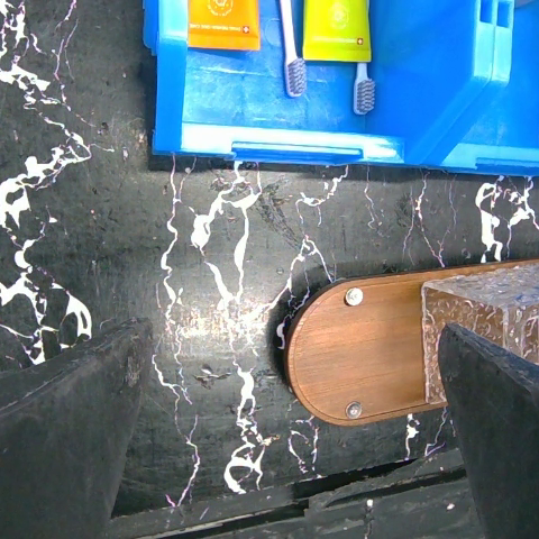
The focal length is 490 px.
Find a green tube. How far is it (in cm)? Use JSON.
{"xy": [338, 30], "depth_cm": 29.9}
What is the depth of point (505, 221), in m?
0.38
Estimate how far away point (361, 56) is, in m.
0.31
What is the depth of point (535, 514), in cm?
9.0
